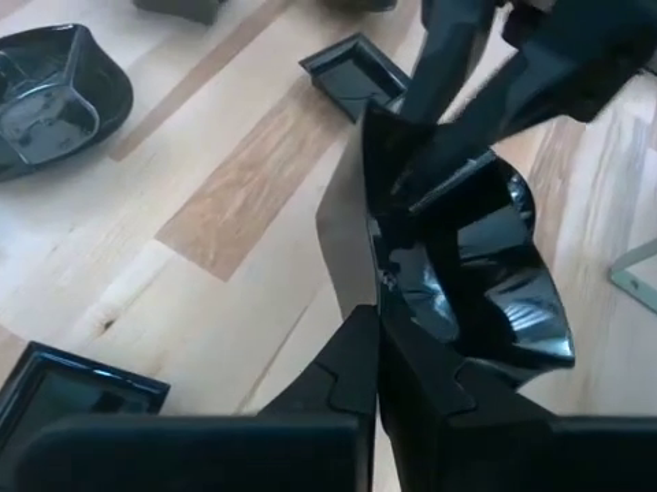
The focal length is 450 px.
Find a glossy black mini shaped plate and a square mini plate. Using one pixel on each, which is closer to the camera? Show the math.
Glossy black mini shaped plate: pixel (30, 96), depth ≈ 23.4 cm
Square mini plate: pixel (356, 75), depth ≈ 32.0 cm
Comparison: 23.4 < 32.0
Answer: glossy black mini shaped plate
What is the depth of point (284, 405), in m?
0.061
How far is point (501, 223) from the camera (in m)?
0.155
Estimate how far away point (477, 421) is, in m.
0.056
